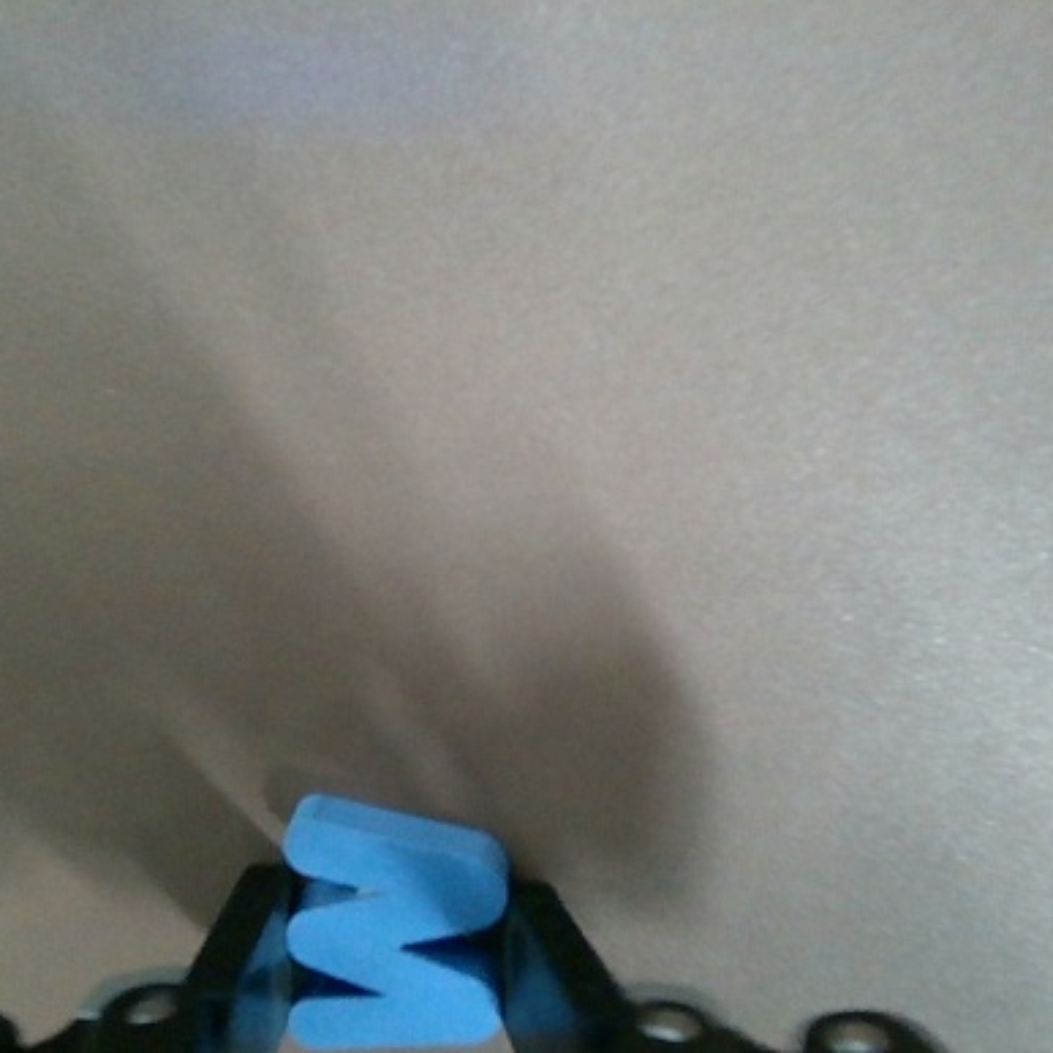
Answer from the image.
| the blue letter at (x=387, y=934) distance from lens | 6 in |
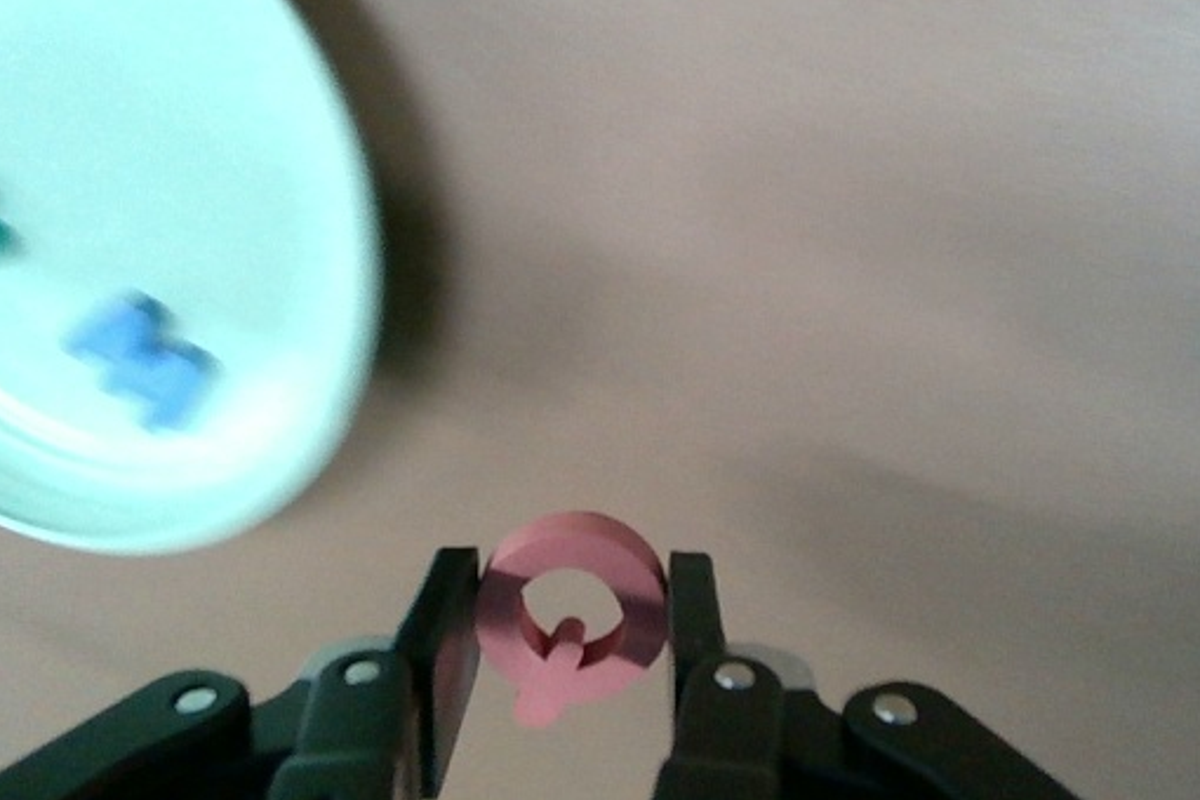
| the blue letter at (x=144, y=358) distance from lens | 10 in |
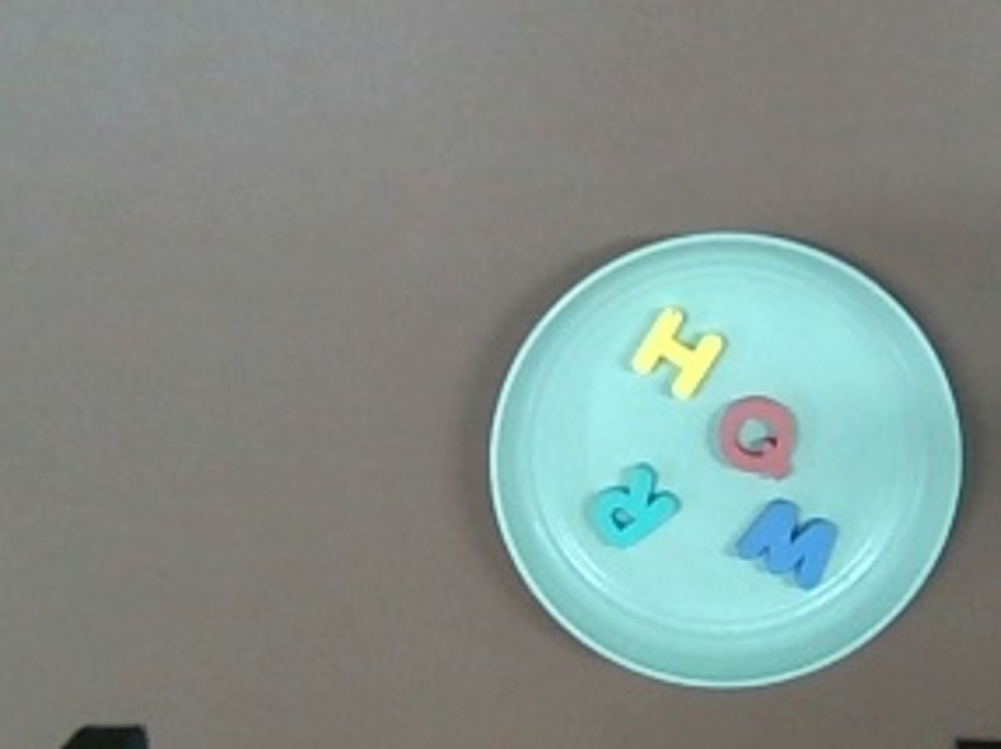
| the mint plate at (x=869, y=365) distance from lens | 23 in |
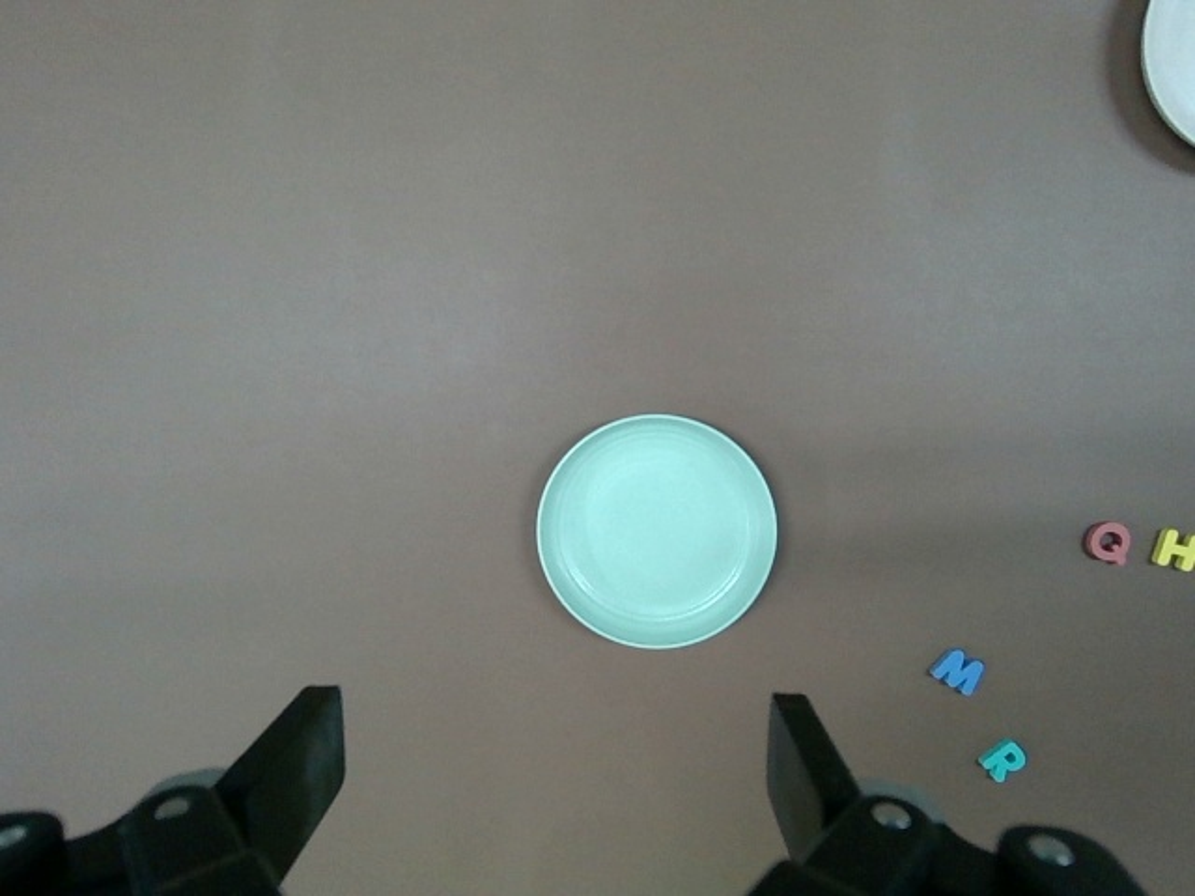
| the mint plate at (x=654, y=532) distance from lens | 25 in |
